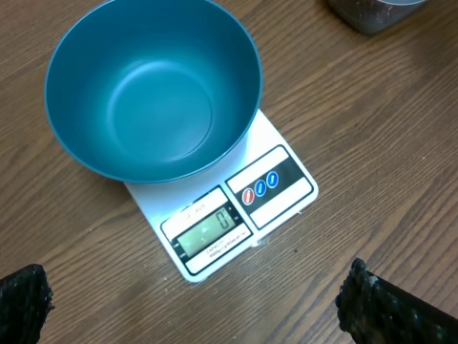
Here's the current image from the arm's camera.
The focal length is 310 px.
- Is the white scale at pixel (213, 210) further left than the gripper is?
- no
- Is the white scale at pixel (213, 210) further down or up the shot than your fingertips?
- up
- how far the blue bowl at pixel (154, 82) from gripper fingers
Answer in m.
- 0.250 m
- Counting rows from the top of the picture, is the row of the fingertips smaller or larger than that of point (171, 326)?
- smaller
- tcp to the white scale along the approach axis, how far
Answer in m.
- 0.174 m
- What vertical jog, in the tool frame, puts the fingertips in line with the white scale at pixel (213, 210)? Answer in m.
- 0.087 m down
